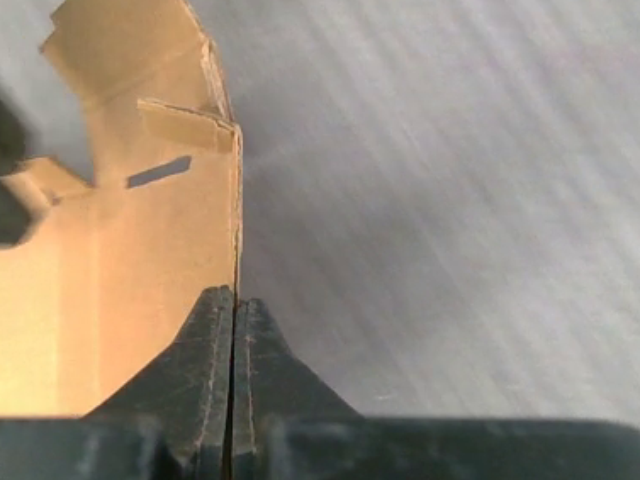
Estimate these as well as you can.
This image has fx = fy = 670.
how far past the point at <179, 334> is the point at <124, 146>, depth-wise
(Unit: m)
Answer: Approx. 0.123 metres.
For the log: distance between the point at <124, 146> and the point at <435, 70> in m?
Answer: Approx. 0.125 metres.
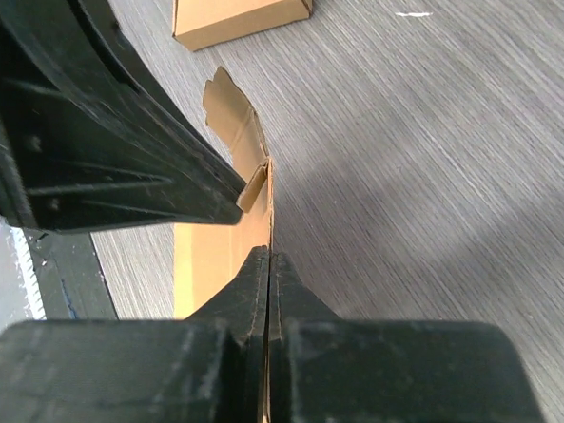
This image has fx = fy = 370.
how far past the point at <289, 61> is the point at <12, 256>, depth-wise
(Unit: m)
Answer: Approx. 0.157 metres.
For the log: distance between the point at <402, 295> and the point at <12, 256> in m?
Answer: Approx. 0.478 metres.
